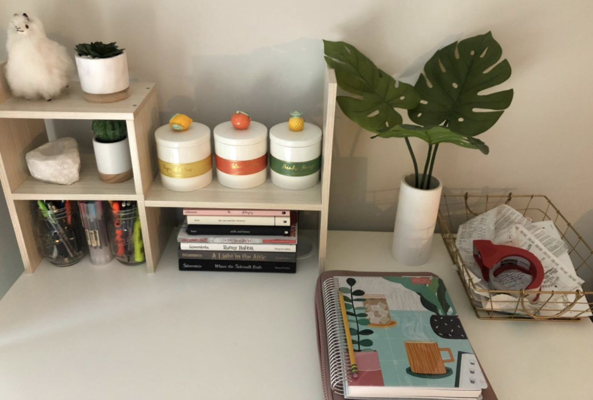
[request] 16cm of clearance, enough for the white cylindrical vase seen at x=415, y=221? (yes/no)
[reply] yes
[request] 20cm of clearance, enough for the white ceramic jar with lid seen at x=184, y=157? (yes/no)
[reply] yes
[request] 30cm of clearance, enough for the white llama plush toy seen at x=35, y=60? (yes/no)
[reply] yes
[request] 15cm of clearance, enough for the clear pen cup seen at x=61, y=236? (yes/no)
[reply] yes
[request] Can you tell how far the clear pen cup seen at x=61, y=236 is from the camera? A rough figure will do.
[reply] roughly 134cm
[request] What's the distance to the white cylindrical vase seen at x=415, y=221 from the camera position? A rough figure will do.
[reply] roughly 133cm
